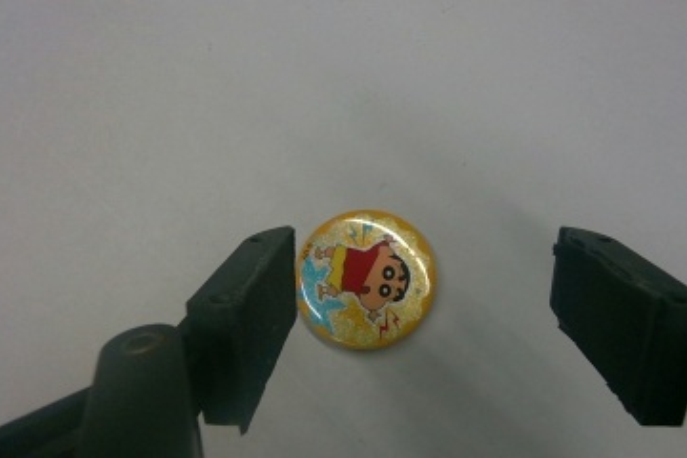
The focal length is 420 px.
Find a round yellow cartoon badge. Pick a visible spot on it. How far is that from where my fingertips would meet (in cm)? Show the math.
Where the fingertips would meet: at (419, 260), depth ≈ 11.2 cm
Round yellow cartoon badge: at (365, 264), depth ≈ 12.8 cm
Ahead = object depth − fingertip depth = 12.8 − 11.2 = 1.6 cm
Right of the fingertips ≈ -1.5 cm
Down from the fingertips ≈ 0.2 cm
Total distance = √(ahead² + right² + down²) = √(1.6² + (-1.5)² + 0.2²) = 2.2 cm
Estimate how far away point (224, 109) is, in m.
0.151
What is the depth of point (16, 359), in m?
0.121
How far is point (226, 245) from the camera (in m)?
0.134
